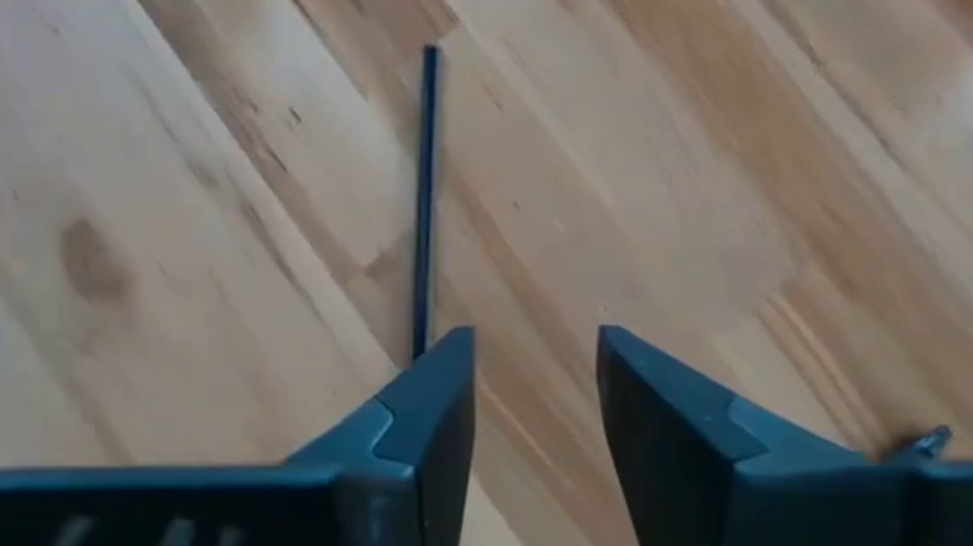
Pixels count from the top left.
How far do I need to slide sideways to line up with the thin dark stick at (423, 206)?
left by 3.3 centimeters
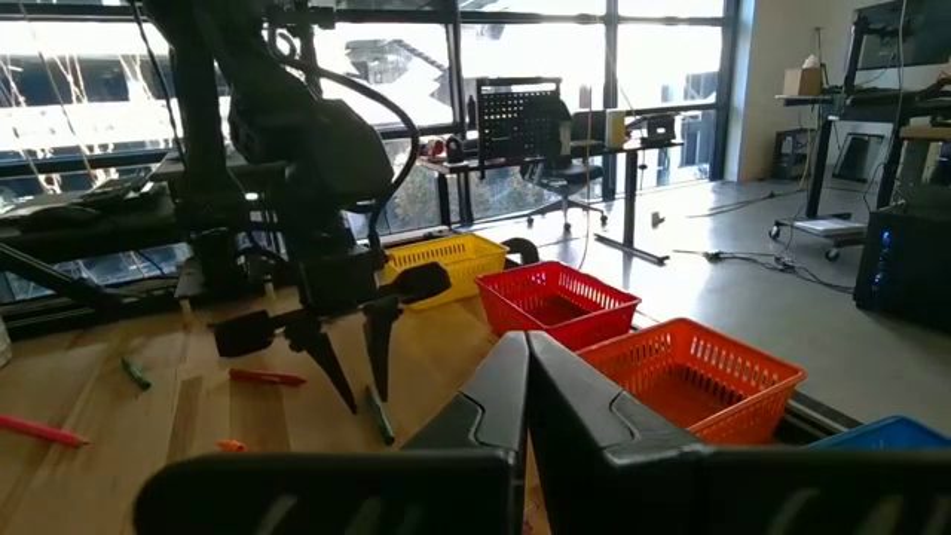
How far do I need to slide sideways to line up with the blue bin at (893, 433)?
right by 24.8 centimeters
